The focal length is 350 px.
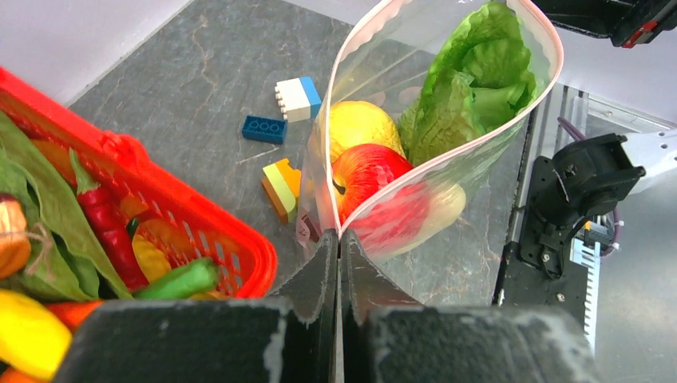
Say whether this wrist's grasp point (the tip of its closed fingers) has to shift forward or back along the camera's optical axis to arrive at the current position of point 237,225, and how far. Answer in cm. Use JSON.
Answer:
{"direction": "forward", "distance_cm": 7.0}

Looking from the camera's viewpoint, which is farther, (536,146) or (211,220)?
(536,146)

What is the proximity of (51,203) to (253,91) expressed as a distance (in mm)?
382

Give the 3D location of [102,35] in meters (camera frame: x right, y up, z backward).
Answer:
(-0.407, 0.265, -0.576)

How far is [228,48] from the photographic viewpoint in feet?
2.11

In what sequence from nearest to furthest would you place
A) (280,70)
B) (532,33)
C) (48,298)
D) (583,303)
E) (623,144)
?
(532,33), (48,298), (623,144), (583,303), (280,70)

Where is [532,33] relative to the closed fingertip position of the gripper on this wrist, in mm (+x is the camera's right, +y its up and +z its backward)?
(101, 103, -31)

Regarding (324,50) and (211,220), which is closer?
(211,220)

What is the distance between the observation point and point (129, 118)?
0.54m

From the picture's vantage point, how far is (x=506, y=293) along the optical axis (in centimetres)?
46.2

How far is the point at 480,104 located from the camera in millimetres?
209

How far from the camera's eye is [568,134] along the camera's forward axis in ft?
2.02

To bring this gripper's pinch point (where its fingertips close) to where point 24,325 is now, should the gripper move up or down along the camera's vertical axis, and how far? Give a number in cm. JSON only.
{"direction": "down", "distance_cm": 7.2}

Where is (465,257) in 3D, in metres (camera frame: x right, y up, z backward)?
(0.171, -0.091, -0.483)

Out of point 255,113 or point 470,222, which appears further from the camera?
point 255,113

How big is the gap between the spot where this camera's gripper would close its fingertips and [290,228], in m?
0.34

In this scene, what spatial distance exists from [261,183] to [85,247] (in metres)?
0.27

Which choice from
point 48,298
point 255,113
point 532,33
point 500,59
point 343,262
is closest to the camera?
point 343,262

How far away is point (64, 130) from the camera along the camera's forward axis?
256mm

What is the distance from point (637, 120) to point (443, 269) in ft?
1.71

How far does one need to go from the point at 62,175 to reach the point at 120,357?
37.6 cm

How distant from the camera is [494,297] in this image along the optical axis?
0.47 metres

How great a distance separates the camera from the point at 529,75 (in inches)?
7.35

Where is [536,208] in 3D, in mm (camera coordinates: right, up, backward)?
(288, -24, -512)

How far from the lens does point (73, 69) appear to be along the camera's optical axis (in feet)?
1.82

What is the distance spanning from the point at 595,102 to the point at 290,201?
625mm

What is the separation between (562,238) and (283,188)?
0.41 meters
